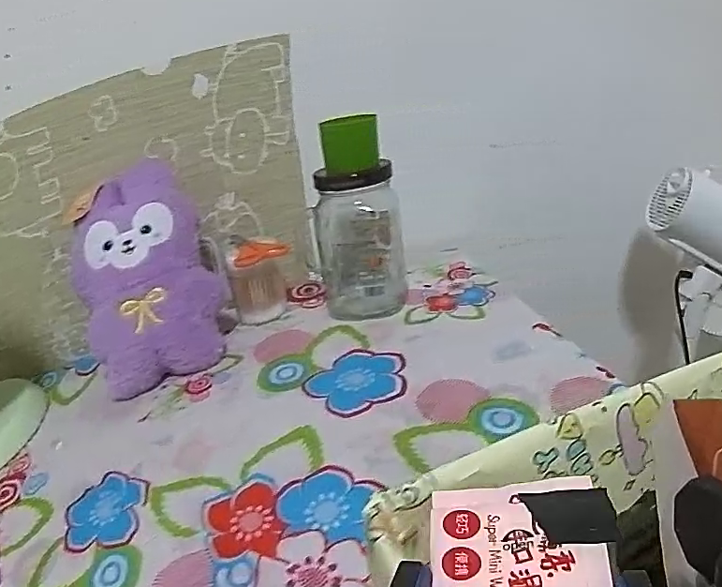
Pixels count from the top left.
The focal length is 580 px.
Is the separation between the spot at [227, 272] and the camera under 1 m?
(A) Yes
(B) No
A
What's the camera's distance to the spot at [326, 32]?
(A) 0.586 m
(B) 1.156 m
A
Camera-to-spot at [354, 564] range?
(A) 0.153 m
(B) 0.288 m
B
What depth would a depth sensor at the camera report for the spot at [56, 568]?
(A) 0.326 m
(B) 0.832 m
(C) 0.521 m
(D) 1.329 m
A
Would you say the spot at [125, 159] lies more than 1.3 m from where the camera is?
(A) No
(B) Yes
A
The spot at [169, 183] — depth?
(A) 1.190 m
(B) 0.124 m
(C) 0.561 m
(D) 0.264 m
C
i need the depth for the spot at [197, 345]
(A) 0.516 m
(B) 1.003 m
A
